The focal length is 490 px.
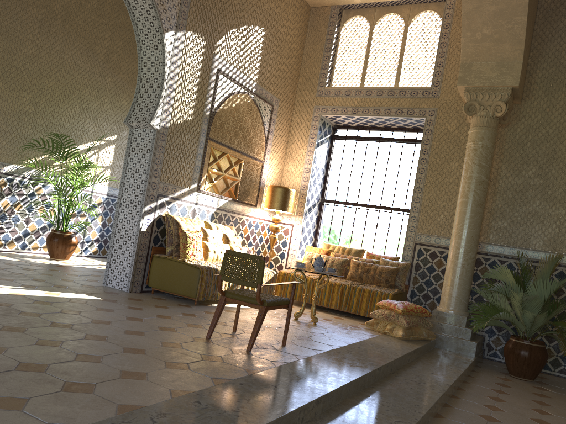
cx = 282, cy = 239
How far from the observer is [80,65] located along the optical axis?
13.3 m

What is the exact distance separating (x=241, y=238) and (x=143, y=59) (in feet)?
15.7

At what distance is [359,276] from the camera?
11445 mm

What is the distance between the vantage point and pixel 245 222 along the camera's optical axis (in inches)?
485

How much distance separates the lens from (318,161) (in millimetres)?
13460

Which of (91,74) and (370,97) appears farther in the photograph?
(91,74)

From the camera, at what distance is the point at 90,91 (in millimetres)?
13708

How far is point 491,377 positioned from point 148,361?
21.8ft

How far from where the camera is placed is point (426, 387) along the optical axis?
6636 millimetres

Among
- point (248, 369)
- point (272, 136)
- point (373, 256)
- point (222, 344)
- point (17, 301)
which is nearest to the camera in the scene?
point (248, 369)

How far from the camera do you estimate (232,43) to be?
35.3 ft

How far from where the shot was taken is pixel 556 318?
941 centimetres

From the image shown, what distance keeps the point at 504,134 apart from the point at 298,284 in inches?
227

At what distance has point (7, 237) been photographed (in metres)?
12.2

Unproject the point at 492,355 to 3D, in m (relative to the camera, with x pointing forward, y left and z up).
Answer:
(10.72, -4.59, -2.54)

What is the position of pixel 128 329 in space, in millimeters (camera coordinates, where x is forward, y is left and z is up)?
(6230, 1967, -1147)

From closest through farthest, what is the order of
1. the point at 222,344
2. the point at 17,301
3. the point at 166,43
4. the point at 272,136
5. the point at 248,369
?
the point at 248,369, the point at 222,344, the point at 17,301, the point at 166,43, the point at 272,136

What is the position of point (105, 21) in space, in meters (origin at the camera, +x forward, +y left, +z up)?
(13.81, 5.00, 6.16)

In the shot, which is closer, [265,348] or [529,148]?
[265,348]

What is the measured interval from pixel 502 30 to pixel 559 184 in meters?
3.42

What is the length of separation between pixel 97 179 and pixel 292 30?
697 cm

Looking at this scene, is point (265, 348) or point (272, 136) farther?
point (272, 136)

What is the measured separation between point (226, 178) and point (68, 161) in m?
4.88
